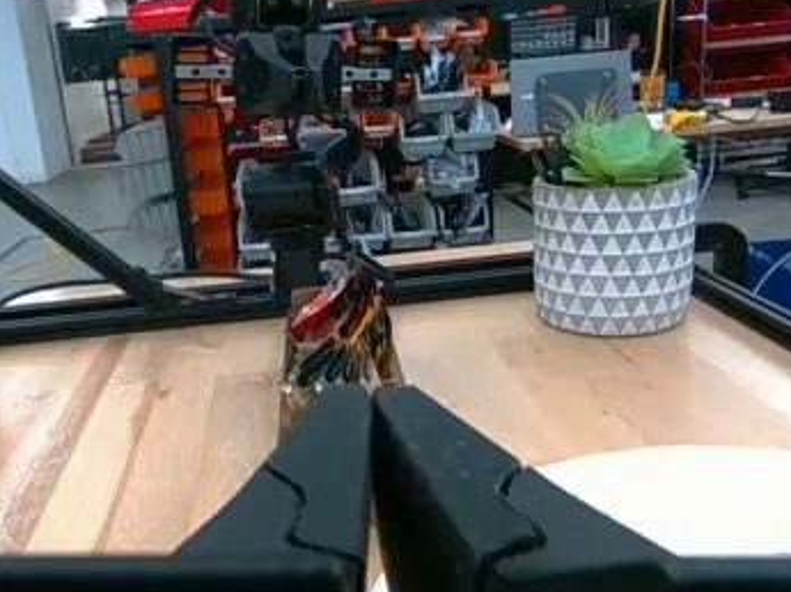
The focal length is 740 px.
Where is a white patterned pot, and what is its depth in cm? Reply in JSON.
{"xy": [615, 232], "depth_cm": 58.3}
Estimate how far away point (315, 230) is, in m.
0.73
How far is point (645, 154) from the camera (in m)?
0.57
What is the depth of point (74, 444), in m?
0.53
